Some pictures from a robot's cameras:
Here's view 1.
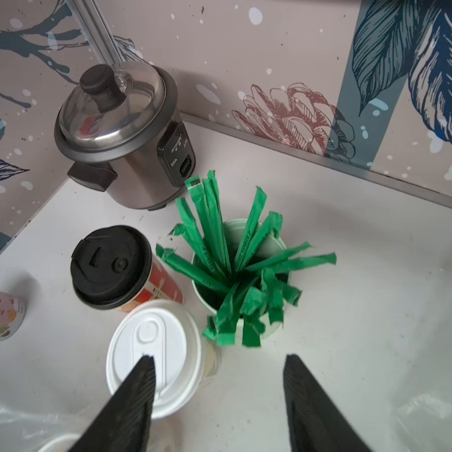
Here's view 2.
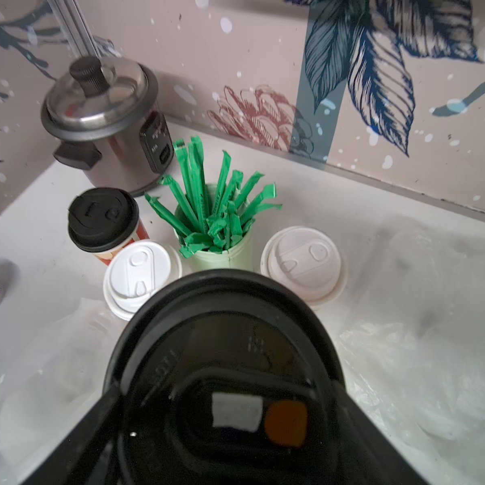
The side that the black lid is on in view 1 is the left.
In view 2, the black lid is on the left.
